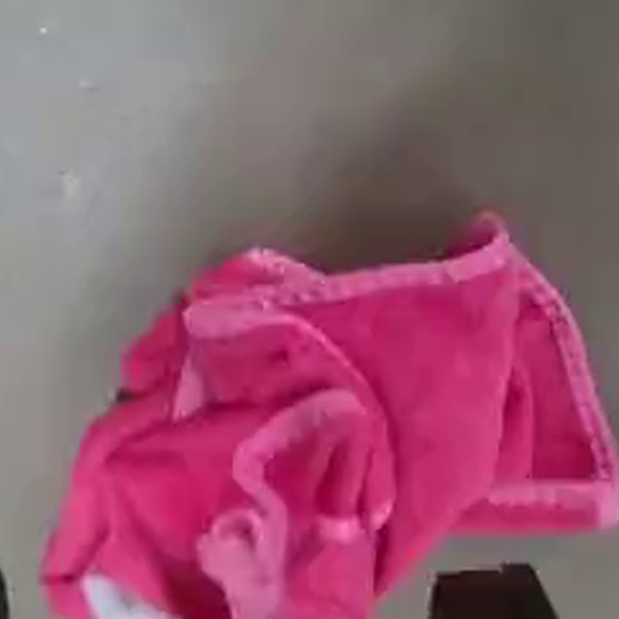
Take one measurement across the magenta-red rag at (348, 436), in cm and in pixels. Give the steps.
True size ≈ 15.0 cm
Edge pixels: (63, 617), (562, 302)
Size in pixels = √((562 - 63)² + (617 - 302)²) = 590 px
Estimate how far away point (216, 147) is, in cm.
22.4
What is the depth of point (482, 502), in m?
0.234
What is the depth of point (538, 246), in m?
0.231
